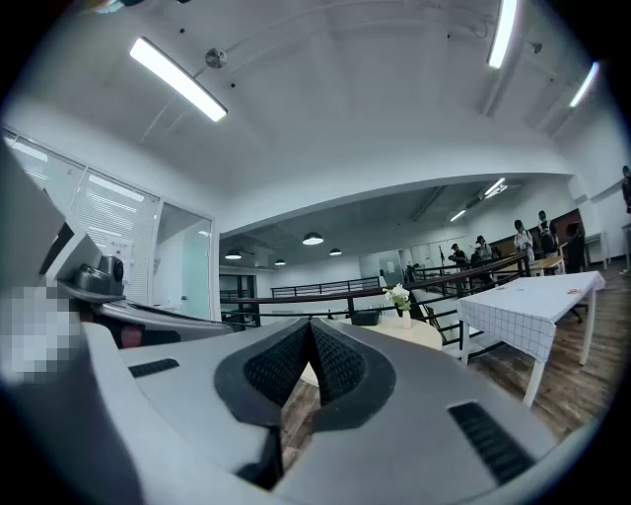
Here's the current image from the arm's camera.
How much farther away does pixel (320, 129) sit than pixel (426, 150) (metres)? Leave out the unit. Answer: 0.50
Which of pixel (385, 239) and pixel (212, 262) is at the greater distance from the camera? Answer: pixel (385, 239)
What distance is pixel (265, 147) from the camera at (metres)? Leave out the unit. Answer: 2.17
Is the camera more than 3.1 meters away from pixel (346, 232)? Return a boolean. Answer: True
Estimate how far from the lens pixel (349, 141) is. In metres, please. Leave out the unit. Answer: 1.71
